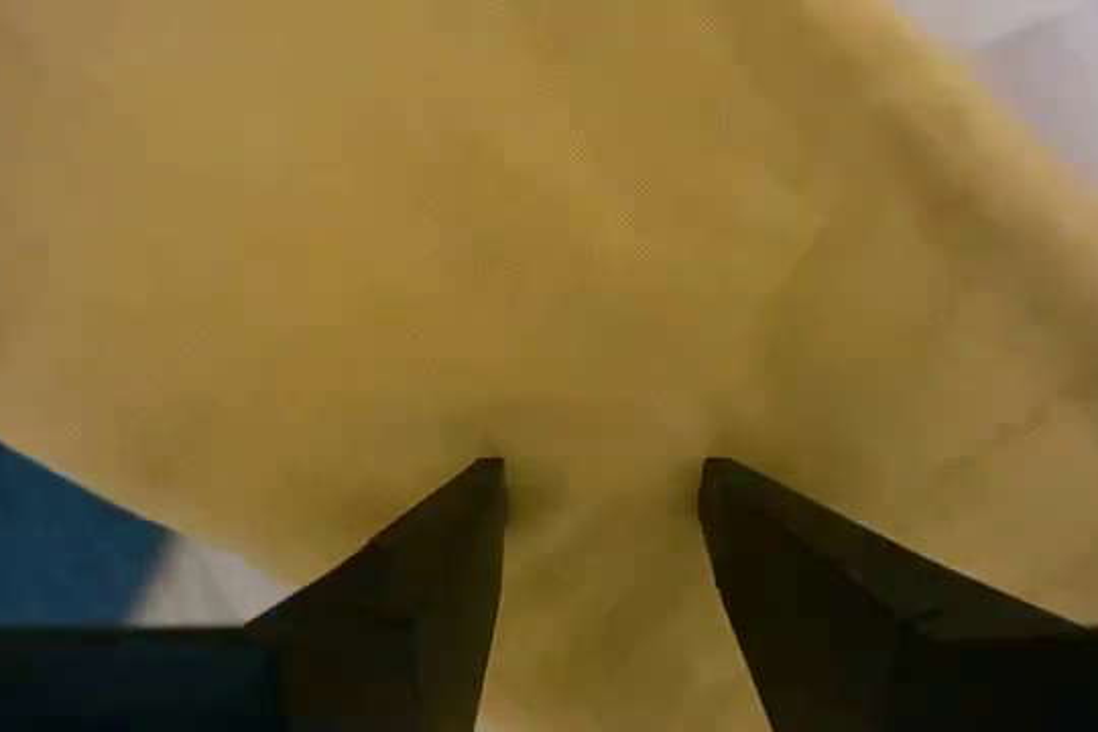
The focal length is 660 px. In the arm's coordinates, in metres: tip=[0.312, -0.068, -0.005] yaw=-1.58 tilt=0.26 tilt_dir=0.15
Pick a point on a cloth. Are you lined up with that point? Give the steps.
Cloth: at (322, 247)
Where the gripper would land: (605, 482)
Offset right in the image ≈ -0.046 m
Offset up in the image ≈ 0.039 m
Image right, in the arm's axes = (cos(yaw), sin(yaw)) = (cos(-1.58), sin(-1.58)) = (-0.009, -1.000)
Image up, in the arm's axes = (-sin(yaw), cos(yaw)) = (1.000, -0.009)
Move = offset right * image right + offset up * image up = -0.046 * (-0.009, -1.000) + 0.039 * (1.000, -0.009) = (0.039, 0.046) m
New position = tip + move = (0.312, -0.068) + (0.039, 0.046) = (0.351, -0.022) m
Distance to move = sqrt(0.039^2 + 0.046^2) = 0.060 m
Lined up (within 0.02 m)? 0.060 >= 0.02, so no
